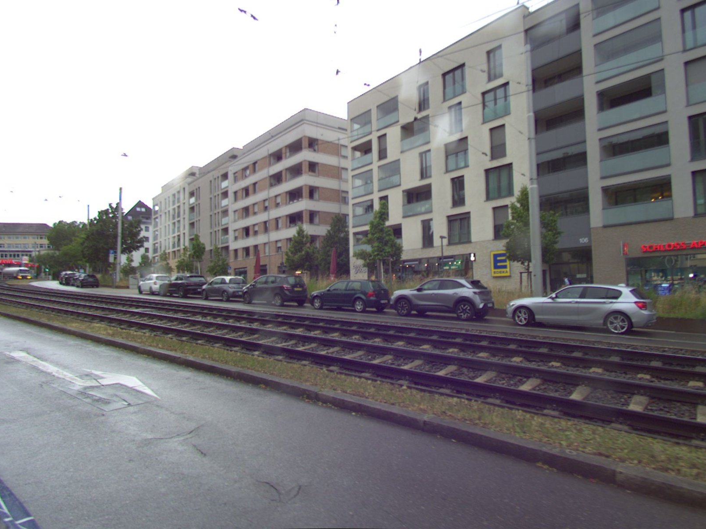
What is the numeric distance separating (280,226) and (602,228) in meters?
37.6

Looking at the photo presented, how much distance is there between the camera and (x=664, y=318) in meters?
14.6

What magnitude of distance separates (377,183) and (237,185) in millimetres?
31240

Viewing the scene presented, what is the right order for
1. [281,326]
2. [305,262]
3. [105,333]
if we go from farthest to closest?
[305,262] > [281,326] > [105,333]

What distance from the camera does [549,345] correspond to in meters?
9.60

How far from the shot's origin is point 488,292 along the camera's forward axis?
16.6 metres

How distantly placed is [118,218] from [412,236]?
3430 centimetres

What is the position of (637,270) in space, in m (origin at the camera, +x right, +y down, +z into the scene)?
(15.93, 0.32, 25.31)

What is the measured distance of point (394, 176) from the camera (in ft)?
143

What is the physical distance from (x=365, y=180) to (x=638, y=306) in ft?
116

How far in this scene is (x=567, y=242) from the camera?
28.4 m

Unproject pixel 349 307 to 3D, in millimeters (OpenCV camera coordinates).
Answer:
(-191, 1863, 19504)

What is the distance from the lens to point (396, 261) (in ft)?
103

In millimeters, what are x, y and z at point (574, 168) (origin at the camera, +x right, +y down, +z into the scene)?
(13928, -5886, 28264)

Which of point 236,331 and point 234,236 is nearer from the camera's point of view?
point 236,331

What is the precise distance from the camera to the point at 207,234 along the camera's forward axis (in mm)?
74626

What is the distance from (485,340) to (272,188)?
1998 inches

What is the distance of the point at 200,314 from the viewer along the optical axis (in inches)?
615

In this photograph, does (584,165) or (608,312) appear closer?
(608,312)

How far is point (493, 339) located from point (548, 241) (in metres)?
12.9

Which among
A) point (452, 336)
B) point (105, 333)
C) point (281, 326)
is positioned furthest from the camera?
point (281, 326)

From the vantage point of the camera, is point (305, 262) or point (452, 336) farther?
point (305, 262)

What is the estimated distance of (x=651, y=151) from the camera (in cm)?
2480
